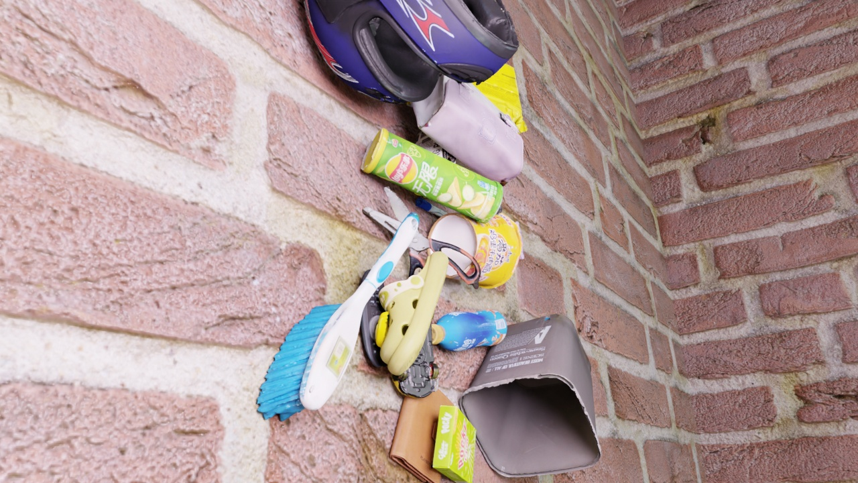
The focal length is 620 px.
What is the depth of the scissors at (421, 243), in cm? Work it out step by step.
Edge pixels: (362, 209), (478, 286)
True span parallel to the image plane ≈ 21.4 cm
Apparent span = sqrt((478 - 362)^2 + (286 - 209)^2) = 139 px
Depth = focal length * true span / apparent span = 620 * 21.4 / 139 = 95.5 cm
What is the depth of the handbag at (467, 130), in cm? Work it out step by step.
Edge pixels: (431, 92), (520, 172)
True span parallel to the image plane ≈ 19.8 cm
Apparent span = sqrt((520 - 431)^2 + (172 - 92)^2) = 120 px
Depth = focal length * true span / apparent span = 620 * 19.8 / 120 = 102.3 cm
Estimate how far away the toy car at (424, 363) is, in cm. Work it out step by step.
Edge pixels: (432, 332), (392, 384)
True span parallel to the image plane ≈ 9.4 cm
Apparent span = sqrt((432 - 392)^2 + (384 - 332)^2) = 66 px
Depth = focal length * true span / apparent span = 620 * 9.4 / 66 = 88.3 cm
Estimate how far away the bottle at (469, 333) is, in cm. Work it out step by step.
Edge pixels: (432, 332), (507, 329)
True span parallel to the image plane ≈ 12.4 cm
Apparent span = sqrt((507 - 432)^2 + (332 - 329)^2) = 75 px
Depth = focal length * true span / apparent span = 620 * 12.4 / 75 = 102.5 cm
